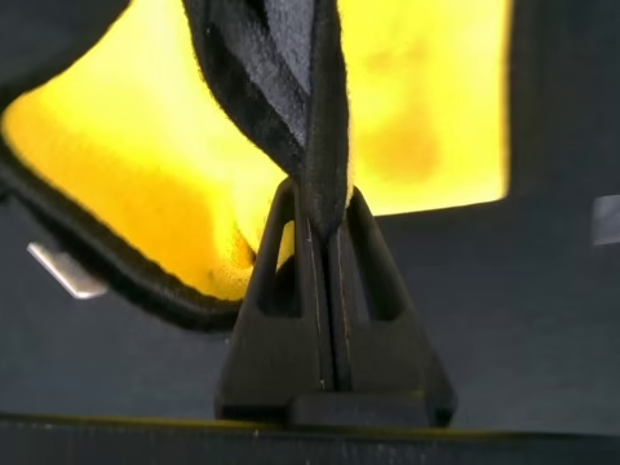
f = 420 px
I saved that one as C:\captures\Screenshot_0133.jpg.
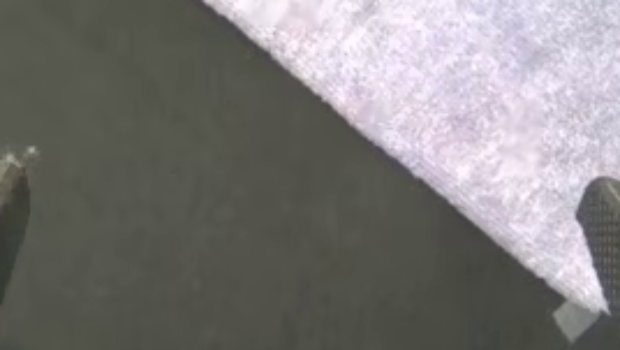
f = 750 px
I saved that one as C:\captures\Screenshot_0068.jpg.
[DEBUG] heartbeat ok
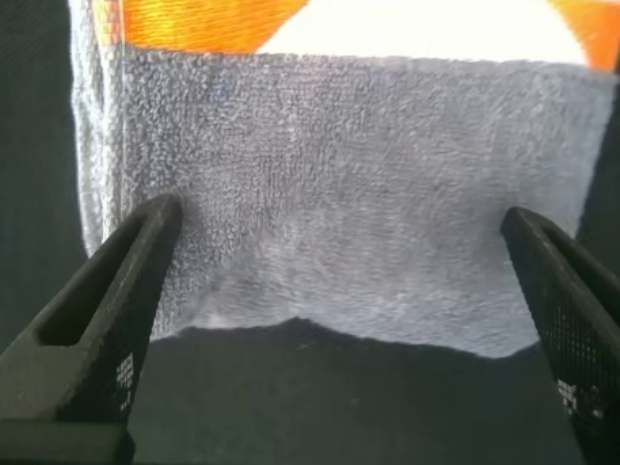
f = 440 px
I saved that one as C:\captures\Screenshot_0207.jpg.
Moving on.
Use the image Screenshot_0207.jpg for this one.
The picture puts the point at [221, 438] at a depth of 21.0 cm.
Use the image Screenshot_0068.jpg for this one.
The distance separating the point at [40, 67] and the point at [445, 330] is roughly 19.6 cm.
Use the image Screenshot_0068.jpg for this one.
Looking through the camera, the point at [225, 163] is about 30.3 cm away.
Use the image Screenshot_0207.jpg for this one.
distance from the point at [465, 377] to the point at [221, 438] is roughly 11.8 cm
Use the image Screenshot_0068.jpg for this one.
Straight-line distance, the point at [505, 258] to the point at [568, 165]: 4.2 cm.
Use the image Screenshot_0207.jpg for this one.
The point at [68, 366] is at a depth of 7.3 cm.
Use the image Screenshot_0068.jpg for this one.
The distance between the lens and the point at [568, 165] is 29.8 cm.
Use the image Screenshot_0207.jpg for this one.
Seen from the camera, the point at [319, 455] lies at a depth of 20.9 cm.
